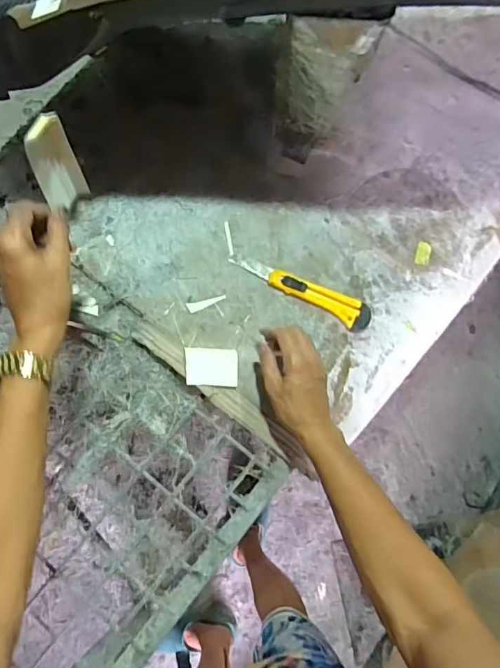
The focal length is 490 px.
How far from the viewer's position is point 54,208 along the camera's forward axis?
0.448m

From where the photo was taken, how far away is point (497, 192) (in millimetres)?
747

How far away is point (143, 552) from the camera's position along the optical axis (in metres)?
0.599

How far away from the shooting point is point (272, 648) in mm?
759

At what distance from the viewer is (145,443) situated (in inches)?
24.87

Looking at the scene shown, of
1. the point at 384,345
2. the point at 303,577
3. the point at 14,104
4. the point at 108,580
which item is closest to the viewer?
the point at 108,580

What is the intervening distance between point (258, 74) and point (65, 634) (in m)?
0.815

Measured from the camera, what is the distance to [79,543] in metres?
0.592

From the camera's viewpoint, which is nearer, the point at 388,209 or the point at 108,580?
the point at 108,580

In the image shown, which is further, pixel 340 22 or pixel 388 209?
pixel 388 209

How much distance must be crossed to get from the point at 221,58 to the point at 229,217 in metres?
0.254

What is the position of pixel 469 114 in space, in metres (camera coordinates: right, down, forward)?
(0.307, -0.311, 0.764)

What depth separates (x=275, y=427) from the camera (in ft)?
2.106

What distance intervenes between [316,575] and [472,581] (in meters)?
0.374

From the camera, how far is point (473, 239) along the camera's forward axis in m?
0.731

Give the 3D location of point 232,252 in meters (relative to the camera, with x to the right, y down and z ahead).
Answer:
(-0.030, -0.111, 0.695)

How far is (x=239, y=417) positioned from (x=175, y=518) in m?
0.156

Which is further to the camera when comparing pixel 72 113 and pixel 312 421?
pixel 72 113

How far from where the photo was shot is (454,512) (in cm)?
133.1

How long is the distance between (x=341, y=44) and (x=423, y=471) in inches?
43.32

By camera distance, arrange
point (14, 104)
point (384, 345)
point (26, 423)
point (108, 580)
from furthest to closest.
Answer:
point (14, 104)
point (384, 345)
point (108, 580)
point (26, 423)

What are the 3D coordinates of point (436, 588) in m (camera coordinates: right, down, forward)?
(0.157, 0.220, 0.429)

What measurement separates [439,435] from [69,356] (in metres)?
1.088
